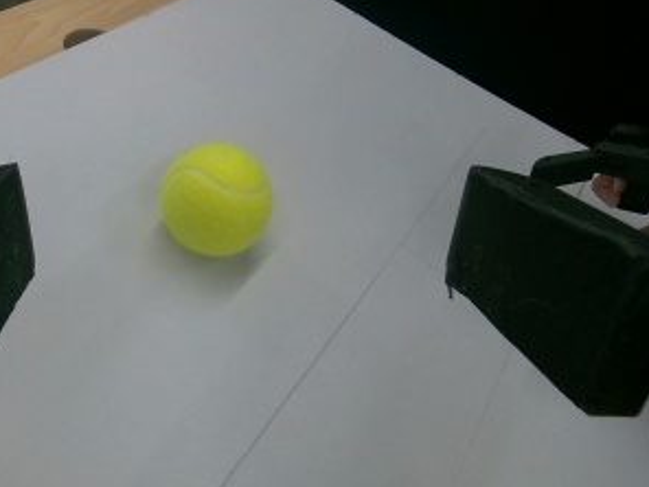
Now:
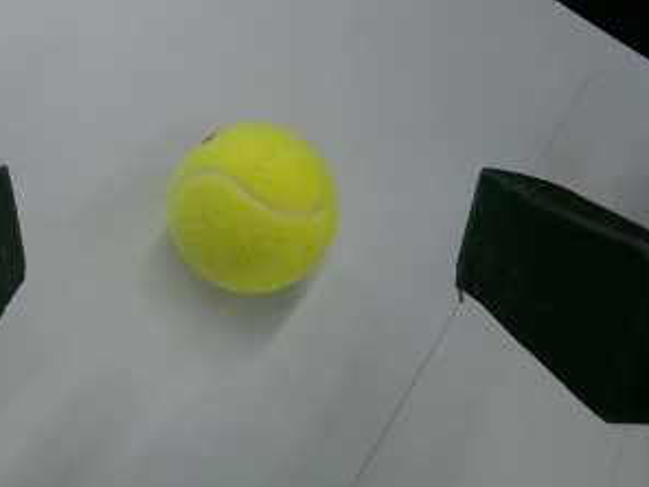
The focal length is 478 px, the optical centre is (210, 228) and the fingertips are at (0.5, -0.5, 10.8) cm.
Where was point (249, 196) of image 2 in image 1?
[211, 181]
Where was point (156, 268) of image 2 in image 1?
[152, 246]
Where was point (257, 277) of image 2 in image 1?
[218, 237]
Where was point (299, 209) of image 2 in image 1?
[243, 189]
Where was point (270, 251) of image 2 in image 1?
[225, 216]
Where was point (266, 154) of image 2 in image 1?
[222, 155]
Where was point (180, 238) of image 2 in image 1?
[168, 215]
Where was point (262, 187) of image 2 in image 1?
[218, 175]
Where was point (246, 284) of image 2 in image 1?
[211, 244]
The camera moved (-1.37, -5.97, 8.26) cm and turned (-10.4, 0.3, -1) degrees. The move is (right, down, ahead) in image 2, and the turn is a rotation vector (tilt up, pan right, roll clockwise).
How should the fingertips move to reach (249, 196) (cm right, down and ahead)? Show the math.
Same point in image 1: (211, 181)
Lens distortion: small
Corrected for the turn = (211, 181) rotated by (10.4, -0.3, 1) degrees = (210, 91)
Parallax in y = 91 - 196 = -105 px
Pixels from centre = 91 - 228 = -137 px
Depth = (focal length × move down - pixels from centre × move ahead) / parallax = (478 × (-5.97) - (-137) × 8.26) / (-105) = (-2853.66 - (-1131.62)) / (-105) = -1722.04 / (-105) = 16.4 cm
Right of the camera = (x - centre x) × depth / focal length = (249 - 210) × 16.4 / 478 = 1.3 cm
Down from the camera = (y - centre y) × depth / focal length = (196 - 228) × 16.4 / 478 = -1.1 cm
Offset = (right, down, depth) - fingertips = (1.3, -1.1, 16.4) - (0.5, -0.5, 10.8) = (0.8, -0.6, 5.6) cm
Is that point where the fingertips would close? no
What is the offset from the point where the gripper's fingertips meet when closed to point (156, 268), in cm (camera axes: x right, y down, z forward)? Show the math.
Same point in image 1: (152, 246)
Lens distortion: small
Corrected for the turn = (152, 246) rotated by (10.4, -0.3, 1) degrees = (149, 158)
Parallax in y = 158 - 268 = -110 px
Pixels from centre = 158 - 228 = -70 px
Depth = (focal length × move down - pixels from centre × move ahead) / parallax = (478 × (-5.97) - (-70) × 8.26) / (-110) = (-2853.66 - (-578.2)) / (-110) = -2275.46 / (-110) = 20.7 cm
Right of the camera = (x - centre x) × depth / focal length = (156 - 210) × 20.7 / 478 = -2.3 cm
Down from the camera = (y - centre y) × depth / focal length = (268 - 228) × 20.7 / 478 = 1.7 cm
Offset = (right, down, depth) - fingertips = (-2.3, 1.7, 20.7) - (0.5, -0.5, 10.8) = (-2.8, 2.2, 9.9) cm
Is that point where the fingertips would close? no
